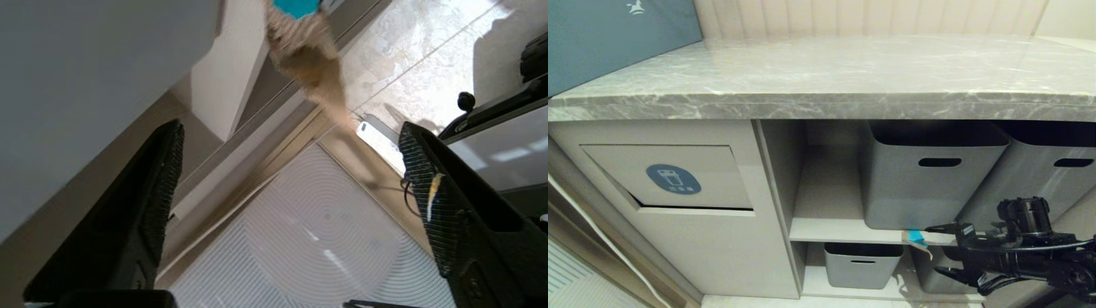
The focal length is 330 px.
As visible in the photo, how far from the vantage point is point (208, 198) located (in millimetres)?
851

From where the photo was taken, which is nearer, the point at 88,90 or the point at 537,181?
the point at 88,90

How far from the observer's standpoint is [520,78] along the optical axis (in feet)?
1.917

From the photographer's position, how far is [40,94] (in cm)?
13.4

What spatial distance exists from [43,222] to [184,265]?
0.491m

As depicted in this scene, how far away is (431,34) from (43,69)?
67.9 centimetres

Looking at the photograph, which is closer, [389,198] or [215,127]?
[215,127]

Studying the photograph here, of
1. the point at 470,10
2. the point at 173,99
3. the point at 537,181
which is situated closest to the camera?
the point at 537,181

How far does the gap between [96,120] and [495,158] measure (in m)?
0.432

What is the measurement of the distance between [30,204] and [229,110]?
0.210m

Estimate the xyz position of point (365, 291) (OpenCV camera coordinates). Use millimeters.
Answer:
(268, 404, 997)

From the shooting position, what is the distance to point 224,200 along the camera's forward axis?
88.7 centimetres

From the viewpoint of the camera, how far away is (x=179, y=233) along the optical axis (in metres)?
0.824

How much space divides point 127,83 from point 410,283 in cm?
107.6

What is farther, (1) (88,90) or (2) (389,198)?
(2) (389,198)

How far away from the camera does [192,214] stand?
83.0cm

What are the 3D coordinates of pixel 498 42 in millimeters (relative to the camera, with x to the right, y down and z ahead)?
(380, -190, 565)

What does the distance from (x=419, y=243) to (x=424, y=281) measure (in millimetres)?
112

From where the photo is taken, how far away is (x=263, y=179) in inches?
37.21

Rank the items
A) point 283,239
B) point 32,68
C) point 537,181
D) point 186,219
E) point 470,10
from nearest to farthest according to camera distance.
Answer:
1. point 32,68
2. point 537,181
3. point 470,10
4. point 186,219
5. point 283,239

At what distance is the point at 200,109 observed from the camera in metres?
0.439

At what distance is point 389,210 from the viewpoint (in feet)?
3.537

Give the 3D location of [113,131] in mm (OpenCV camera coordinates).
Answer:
(-106, -15, 217)
